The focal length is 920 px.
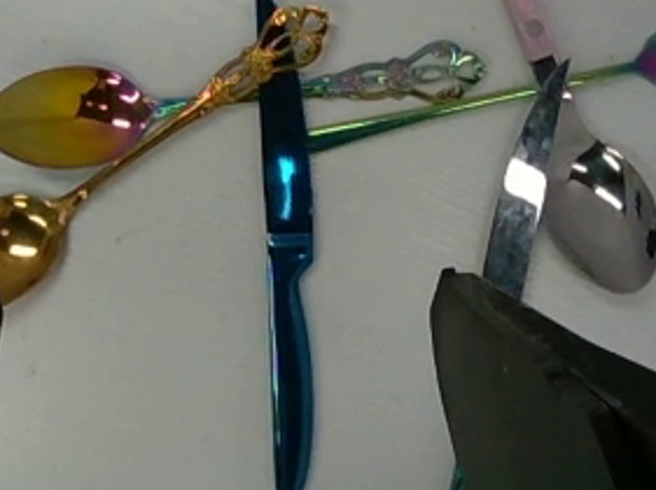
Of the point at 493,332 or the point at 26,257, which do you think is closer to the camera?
the point at 493,332

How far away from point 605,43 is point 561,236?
81 millimetres

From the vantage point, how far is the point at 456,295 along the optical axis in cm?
13.9

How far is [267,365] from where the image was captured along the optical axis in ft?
1.290

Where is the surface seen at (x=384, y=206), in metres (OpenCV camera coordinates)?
(0.022, -0.017, 0.387)

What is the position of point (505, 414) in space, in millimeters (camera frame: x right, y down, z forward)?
(21, 20, 116)

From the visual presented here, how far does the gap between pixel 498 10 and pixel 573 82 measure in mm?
42

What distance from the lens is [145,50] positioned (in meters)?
0.379

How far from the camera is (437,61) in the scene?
1.250 feet

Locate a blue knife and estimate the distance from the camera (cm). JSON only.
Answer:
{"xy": [285, 283], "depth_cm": 38.7}

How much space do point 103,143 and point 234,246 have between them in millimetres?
70

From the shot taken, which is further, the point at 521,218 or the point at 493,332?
the point at 521,218

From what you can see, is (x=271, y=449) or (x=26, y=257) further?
(x=271, y=449)

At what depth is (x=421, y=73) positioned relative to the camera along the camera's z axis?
381 mm

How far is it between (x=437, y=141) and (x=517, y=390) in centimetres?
28.1

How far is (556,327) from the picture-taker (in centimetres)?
11.6

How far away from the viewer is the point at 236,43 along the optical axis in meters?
0.379

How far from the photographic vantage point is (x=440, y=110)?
0.383 metres
